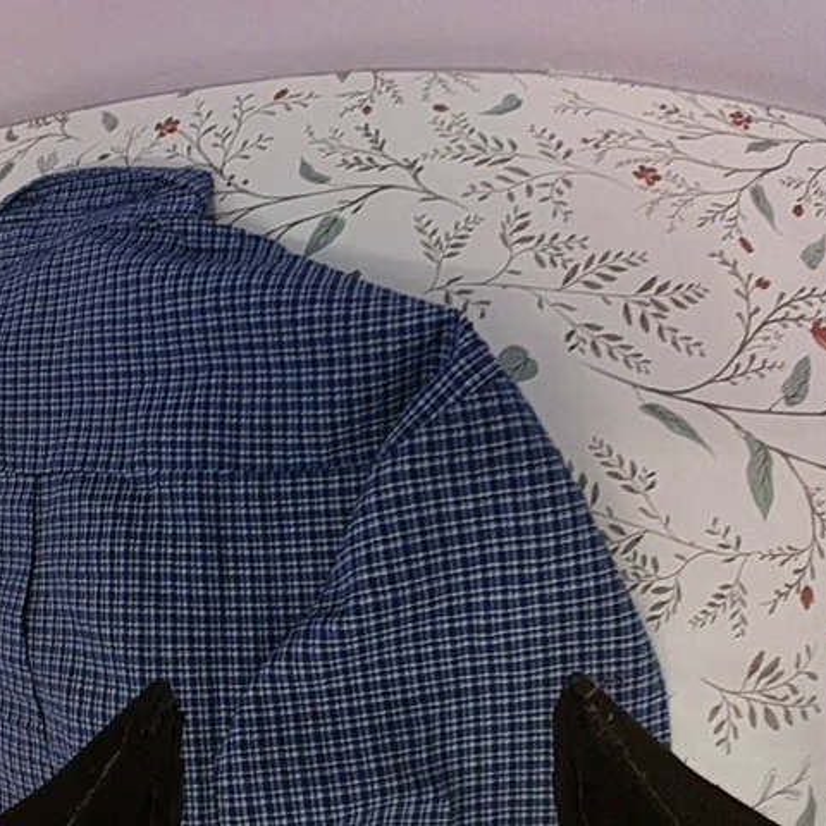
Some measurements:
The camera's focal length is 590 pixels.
Only counting the approach direction, the cloth seen at (171, 451) is forward of the fingertip plane by 166mm.
Centering the tool tip on the cloth seen at (171, 451) calls for a sideways translation of 87mm to the left.
